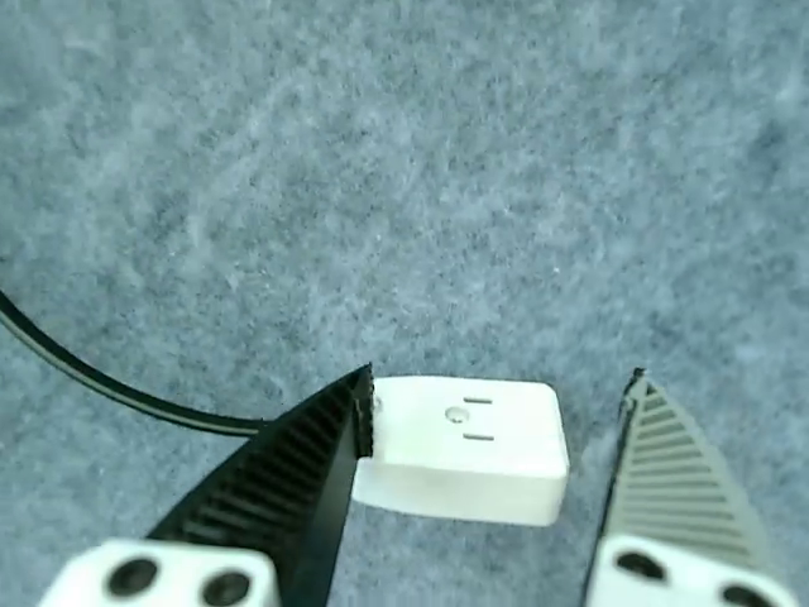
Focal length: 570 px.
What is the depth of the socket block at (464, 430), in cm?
13.2
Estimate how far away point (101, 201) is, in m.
0.137
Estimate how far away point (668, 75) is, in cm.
12.2
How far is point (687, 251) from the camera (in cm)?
13.5
